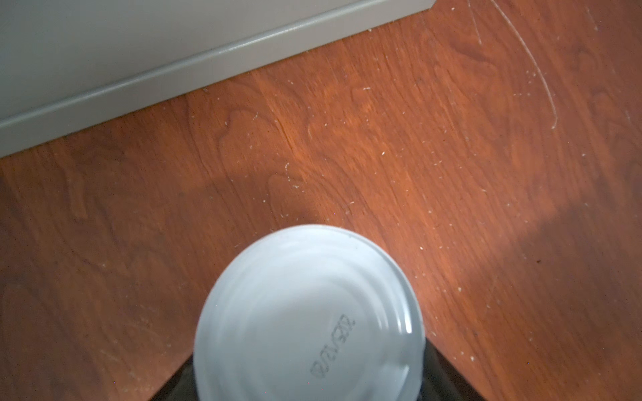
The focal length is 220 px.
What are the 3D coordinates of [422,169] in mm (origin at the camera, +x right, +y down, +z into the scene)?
(74, -25, 155)

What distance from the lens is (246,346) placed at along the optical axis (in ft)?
0.238

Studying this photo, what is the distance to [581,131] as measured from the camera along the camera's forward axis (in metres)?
0.174

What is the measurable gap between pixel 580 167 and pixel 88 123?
1.091 feet

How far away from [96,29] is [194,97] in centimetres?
5.1

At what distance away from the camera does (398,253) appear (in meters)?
0.147

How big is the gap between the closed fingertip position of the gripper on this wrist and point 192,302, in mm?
77

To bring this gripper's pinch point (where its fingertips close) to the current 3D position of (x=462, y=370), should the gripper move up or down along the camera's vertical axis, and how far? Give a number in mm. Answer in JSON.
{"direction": "down", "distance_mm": 47}

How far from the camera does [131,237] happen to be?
0.128 metres

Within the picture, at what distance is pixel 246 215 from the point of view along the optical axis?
0.448ft

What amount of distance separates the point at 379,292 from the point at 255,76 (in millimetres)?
139

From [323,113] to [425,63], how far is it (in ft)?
0.278

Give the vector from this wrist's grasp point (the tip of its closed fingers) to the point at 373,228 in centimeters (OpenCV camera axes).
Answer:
(3.9, -3.9, 5.2)

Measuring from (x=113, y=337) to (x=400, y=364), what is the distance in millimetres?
147

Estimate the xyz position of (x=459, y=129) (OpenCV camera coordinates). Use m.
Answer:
(0.104, -0.054, 0.161)

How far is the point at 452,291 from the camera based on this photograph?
150 mm

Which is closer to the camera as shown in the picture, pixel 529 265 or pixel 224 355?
pixel 224 355

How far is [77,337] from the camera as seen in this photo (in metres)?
0.120

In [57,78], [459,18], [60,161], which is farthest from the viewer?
[459,18]

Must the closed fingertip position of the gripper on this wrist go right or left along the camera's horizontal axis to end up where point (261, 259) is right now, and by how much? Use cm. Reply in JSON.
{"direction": "left", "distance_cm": 1.7}

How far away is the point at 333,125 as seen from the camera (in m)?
0.149

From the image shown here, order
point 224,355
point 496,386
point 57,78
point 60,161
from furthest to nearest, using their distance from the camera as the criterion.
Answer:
point 496,386 → point 60,161 → point 57,78 → point 224,355

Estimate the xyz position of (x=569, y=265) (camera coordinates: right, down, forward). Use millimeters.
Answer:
(185, 38, 163)

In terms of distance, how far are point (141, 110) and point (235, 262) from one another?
0.399ft

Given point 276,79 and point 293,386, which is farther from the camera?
point 276,79

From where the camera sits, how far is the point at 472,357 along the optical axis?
14.7 cm

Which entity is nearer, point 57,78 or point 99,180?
point 57,78
